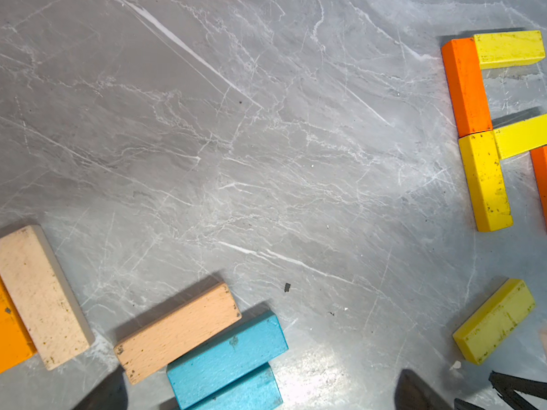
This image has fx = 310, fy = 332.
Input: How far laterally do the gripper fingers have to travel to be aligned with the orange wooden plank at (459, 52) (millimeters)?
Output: right by 194
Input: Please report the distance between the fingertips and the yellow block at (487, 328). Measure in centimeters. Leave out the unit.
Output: 29.0
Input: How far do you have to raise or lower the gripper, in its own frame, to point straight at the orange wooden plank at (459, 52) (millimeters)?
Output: up by 86
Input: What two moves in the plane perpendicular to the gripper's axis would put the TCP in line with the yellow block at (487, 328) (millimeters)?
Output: right by 211, then down by 132
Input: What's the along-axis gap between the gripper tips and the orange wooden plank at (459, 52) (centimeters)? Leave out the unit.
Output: 27.4
